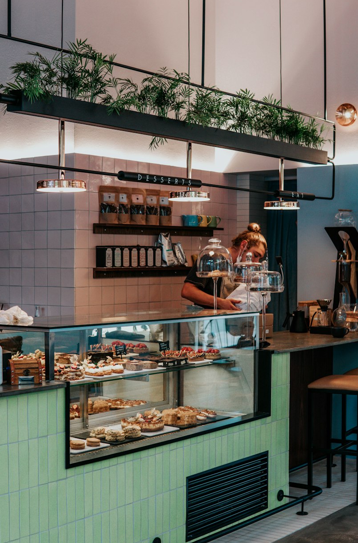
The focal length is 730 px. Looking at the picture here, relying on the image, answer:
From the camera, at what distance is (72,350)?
3467 millimetres

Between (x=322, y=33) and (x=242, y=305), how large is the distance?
295 cm

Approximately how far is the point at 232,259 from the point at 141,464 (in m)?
1.84

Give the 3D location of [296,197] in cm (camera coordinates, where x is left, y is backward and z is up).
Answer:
(-91, -563, 57)

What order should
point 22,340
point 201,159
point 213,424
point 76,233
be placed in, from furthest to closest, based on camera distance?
1. point 201,159
2. point 76,233
3. point 213,424
4. point 22,340

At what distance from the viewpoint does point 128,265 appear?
6.27 metres

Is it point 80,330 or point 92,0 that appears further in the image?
point 92,0

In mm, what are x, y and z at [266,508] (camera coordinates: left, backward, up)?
(-555, -4596, -1504)

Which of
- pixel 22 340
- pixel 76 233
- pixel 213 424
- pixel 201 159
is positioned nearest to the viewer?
pixel 22 340

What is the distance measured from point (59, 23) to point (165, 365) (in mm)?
3543

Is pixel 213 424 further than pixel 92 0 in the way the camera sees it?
No

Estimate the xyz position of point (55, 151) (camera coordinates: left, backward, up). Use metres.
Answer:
(1.06, -6.18, 1.02)

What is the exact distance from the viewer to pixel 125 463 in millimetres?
3594

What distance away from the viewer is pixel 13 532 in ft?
10.0

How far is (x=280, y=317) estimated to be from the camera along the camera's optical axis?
816cm

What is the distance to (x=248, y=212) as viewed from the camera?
302 inches

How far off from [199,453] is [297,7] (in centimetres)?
454

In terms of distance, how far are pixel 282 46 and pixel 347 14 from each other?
28.4 inches

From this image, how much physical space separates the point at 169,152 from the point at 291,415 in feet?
9.23

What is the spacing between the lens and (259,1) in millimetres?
7105

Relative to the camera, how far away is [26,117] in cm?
634

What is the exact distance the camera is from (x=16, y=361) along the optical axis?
3.15m

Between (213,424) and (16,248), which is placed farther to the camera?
(16,248)
